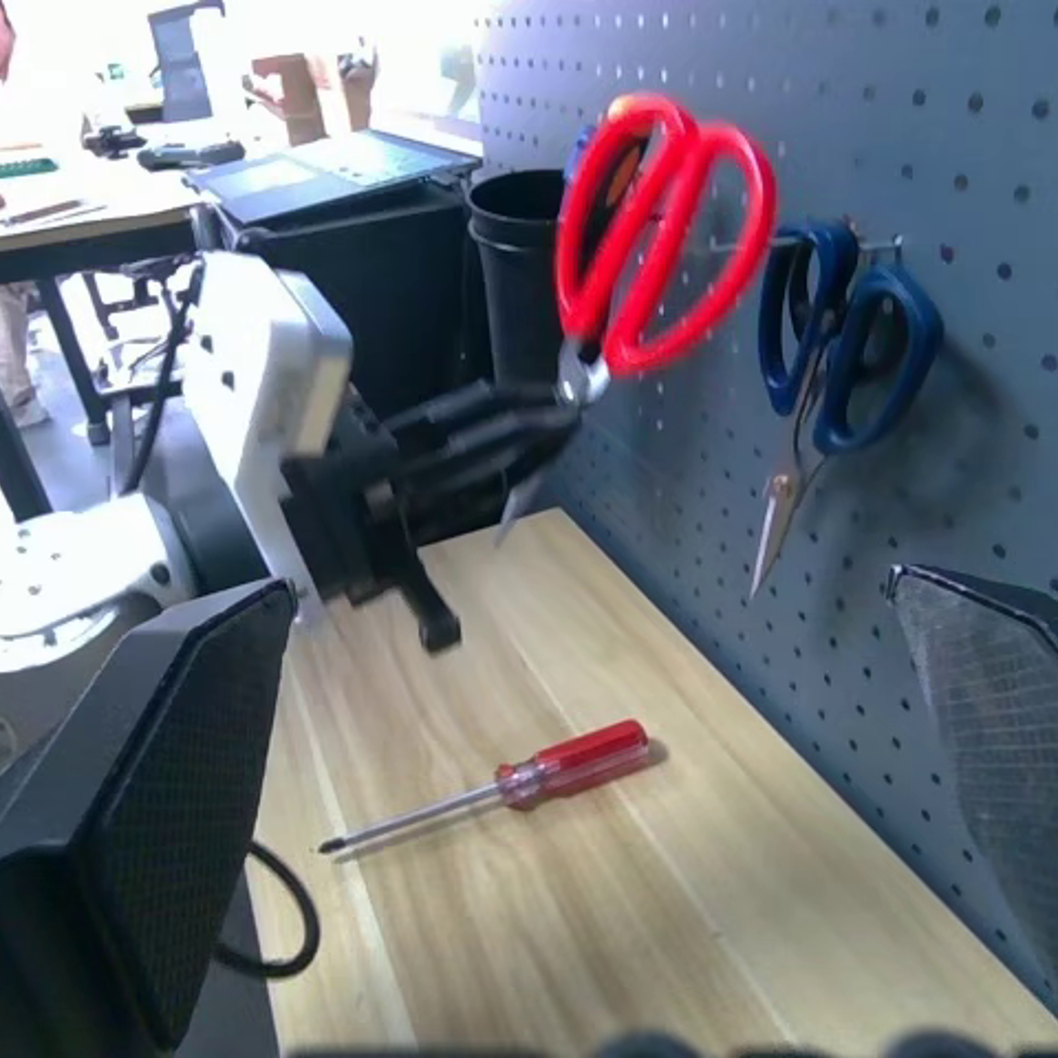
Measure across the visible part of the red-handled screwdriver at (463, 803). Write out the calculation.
True span: about 17.7 cm
Edge pixels: (325, 852), (646, 740)
Apparent span = sqrt((646 - 325)^2 + (852 - 740)^2) = 340 px
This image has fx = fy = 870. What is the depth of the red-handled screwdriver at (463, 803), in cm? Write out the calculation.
Distance = focal length * true span / apparent span = 870 * 17.7 / 340 = 45.3 cm
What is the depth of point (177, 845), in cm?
7.1
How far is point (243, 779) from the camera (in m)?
0.09
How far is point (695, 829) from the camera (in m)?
0.43
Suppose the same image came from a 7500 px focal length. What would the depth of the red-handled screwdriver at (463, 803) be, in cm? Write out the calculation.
Distance = focal length * true span / apparent span = 7500 * 17.7 / 340 = 390.4 cm
